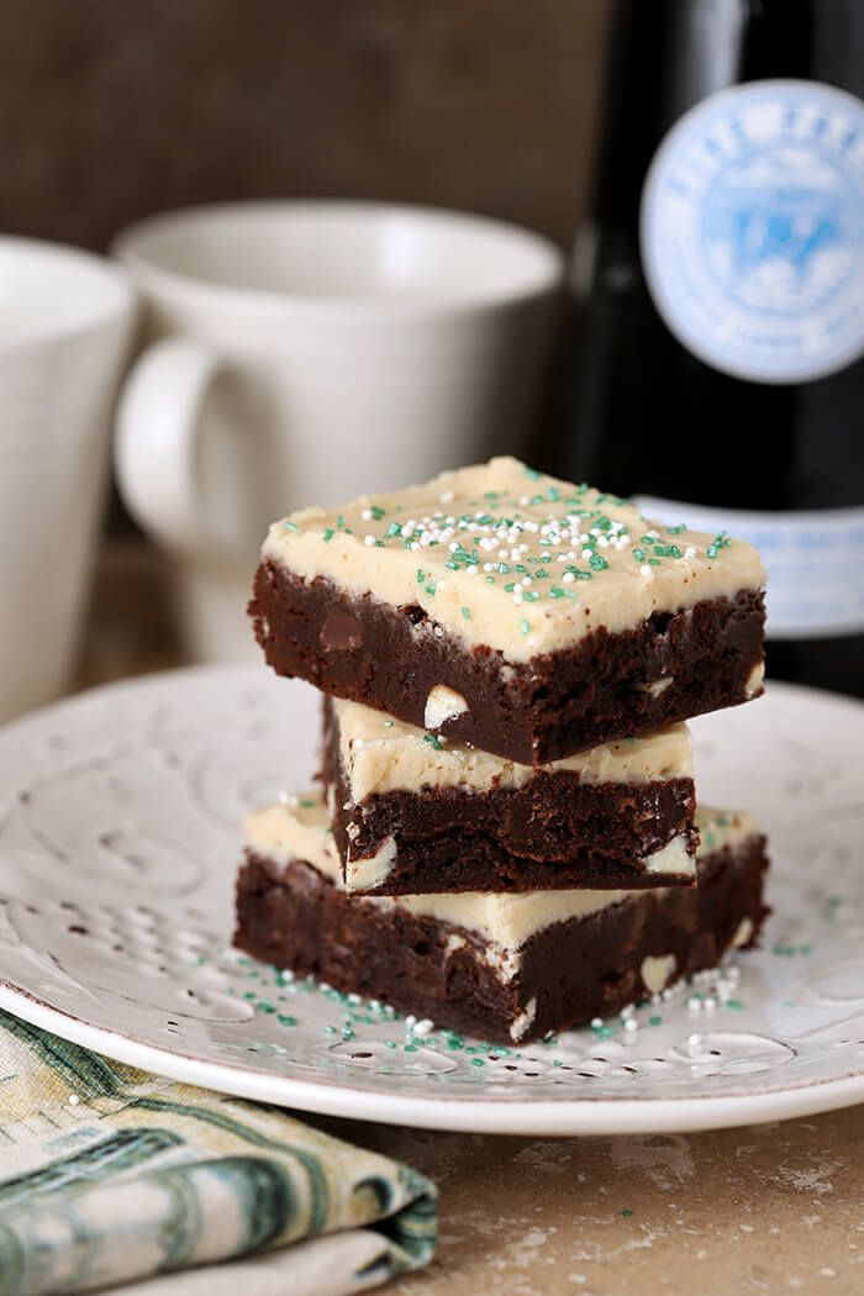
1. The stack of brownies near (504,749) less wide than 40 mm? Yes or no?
No
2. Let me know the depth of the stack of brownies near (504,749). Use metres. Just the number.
0.426
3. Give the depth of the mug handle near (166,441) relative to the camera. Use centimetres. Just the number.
56.0
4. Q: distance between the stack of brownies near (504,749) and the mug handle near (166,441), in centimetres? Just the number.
16.1
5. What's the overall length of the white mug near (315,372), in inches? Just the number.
4.2
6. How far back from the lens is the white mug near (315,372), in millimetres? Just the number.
572
